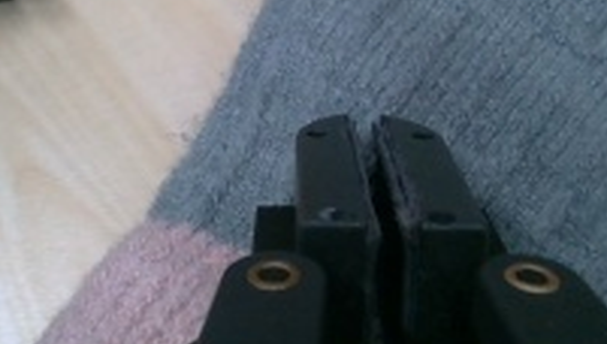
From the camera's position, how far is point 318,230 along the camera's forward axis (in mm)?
71

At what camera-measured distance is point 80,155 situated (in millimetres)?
175

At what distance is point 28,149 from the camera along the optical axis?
178mm

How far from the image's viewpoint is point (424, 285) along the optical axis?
7.1 cm

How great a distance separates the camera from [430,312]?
72mm

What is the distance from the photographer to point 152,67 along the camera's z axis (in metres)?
0.183

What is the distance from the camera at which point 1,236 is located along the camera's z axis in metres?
0.168

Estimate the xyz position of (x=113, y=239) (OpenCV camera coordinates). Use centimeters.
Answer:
(-4.7, 1.7, 16.3)

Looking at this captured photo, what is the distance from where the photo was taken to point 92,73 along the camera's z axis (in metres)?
0.185

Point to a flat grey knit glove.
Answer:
[502, 61]
